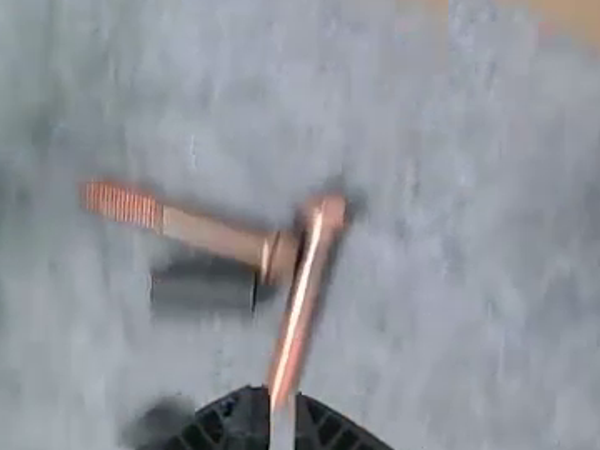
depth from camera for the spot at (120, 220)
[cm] ~25.9 centimetres
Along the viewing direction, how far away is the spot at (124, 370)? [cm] ~26.1 centimetres
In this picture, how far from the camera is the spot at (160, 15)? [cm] ~25.8 centimetres
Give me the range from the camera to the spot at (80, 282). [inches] ~10.2 inches
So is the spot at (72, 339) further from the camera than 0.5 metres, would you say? no
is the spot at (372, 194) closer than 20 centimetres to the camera no
